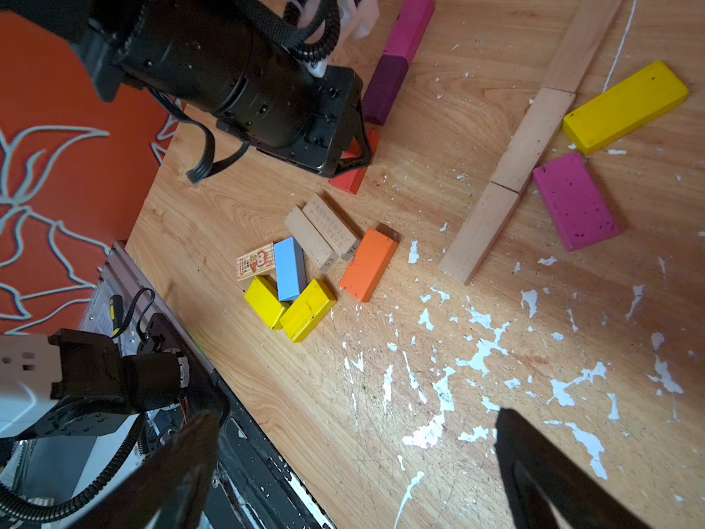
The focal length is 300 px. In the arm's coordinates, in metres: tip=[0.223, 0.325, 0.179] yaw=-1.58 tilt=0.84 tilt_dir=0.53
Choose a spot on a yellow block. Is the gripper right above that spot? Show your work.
Yellow block: pixel (653, 91)
Where the gripper would land: (461, 372)
Error right in the picture ≈ 0.136 m
Error up in the picture ≈ 0.174 m
Picture right, in the arm's axes = (cos(yaw), sin(yaw)) = (cos(-1.58), sin(-1.58)) = (-0.009, -1.000)
Picture up, in the arm's axes = (-sin(yaw), cos(yaw)) = (1.000, -0.009)
Move = error right * picture right + error up * picture up = 0.136 * (-0.009, -1.000) + 0.174 * (1.000, -0.009) = (0.173, -0.138) m
New position = tip + move = (0.223, 0.325) + (0.173, -0.138) = (0.396, 0.187) m
Length of the move = sqrt(0.173^2 + (-0.138)^2) = 0.221 m
Lined up (within 0.02 m)? 0.221 >= 0.02, so no
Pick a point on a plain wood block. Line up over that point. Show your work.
Plain wood block: pixel (479, 232)
Where the gripper would land: (461, 372)
Error right in the picture ≈ 0.023 m
Error up in the picture ≈ 0.100 m
Picture right, in the arm's axes = (cos(yaw), sin(yaw)) = (cos(-1.58), sin(-1.58)) = (-0.009, -1.000)
Picture up, in the arm's axes = (-sin(yaw), cos(yaw)) = (1.000, -0.009)
Move = error right * picture right + error up * picture up = 0.023 * (-0.009, -1.000) + 0.100 * (1.000, -0.009) = (0.100, -0.024) m
New position = tip + move = (0.223, 0.325) + (0.100, -0.024) = (0.323, 0.301) m
Length of the move = sqrt(0.100^2 + (-0.024)^2) = 0.103 m
Lined up before the move (within 0.02 m)? 0.103 >= 0.02, so no
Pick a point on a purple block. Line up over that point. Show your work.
Purple block: pixel (573, 201)
Where the gripper would land: (461, 372)
Error right in the picture ≈ 0.085 m
Error up in the picture ≈ 0.112 m
Picture right, in the arm's axes = (cos(yaw), sin(yaw)) = (cos(-1.58), sin(-1.58)) = (-0.009, -1.000)
Picture up, in the arm's axes = (-sin(yaw), cos(yaw)) = (1.000, -0.009)
Move = error right * picture right + error up * picture up = 0.085 * (-0.009, -1.000) + 0.112 * (1.000, -0.009) = (0.111, -0.086) m
New position = tip + move = (0.223, 0.325) + (0.111, -0.086) = (0.334, 0.239) m
Length of the move = sqrt(0.111^2 + (-0.086)^2) = 0.140 m
Lined up before the move (within 0.02 m)? 0.140 >= 0.02, so no
